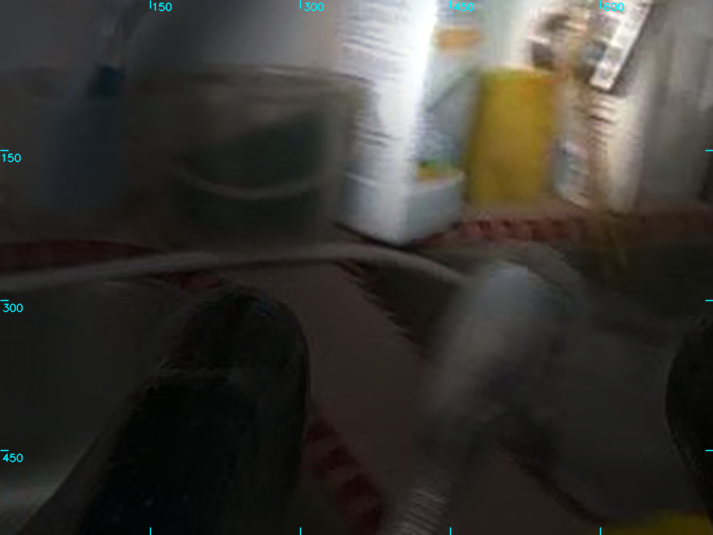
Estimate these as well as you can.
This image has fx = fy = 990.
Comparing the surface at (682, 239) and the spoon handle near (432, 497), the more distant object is the surface at (682, 239).
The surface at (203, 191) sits 505 millimetres from the camera.
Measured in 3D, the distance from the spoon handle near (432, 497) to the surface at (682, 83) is 654 millimetres.
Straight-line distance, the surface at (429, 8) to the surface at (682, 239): 295 millimetres.
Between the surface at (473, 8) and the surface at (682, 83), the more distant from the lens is the surface at (682, 83).
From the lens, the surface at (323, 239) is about 550 millimetres away.
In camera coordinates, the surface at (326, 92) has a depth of 537 millimetres.
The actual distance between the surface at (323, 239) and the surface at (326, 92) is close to 82 millimetres.
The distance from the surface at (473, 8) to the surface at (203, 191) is 194 millimetres.
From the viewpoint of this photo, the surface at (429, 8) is 534 millimetres away.
